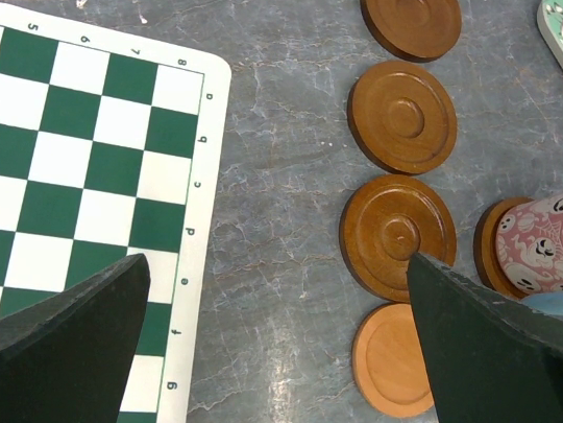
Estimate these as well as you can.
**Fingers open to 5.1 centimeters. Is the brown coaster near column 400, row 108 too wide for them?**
Yes

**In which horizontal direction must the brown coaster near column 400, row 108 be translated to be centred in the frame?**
Left

